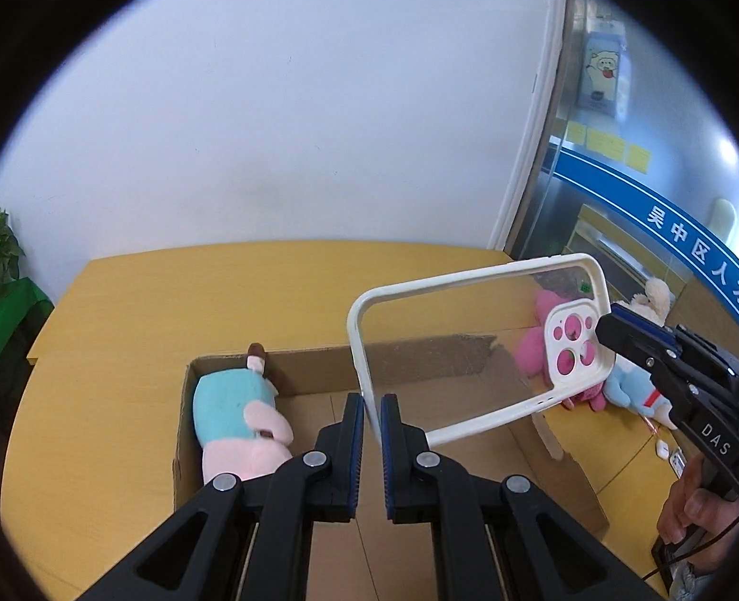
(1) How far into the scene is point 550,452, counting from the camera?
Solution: ~28.0 centimetres
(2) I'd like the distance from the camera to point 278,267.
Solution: ~64.5 centimetres
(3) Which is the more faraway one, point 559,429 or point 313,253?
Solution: point 313,253
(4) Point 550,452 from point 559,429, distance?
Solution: ~14.6 centimetres
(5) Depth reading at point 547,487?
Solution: ~27.7 centimetres
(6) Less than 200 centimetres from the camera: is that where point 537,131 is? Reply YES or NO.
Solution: YES
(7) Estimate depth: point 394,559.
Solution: ~21.8 centimetres
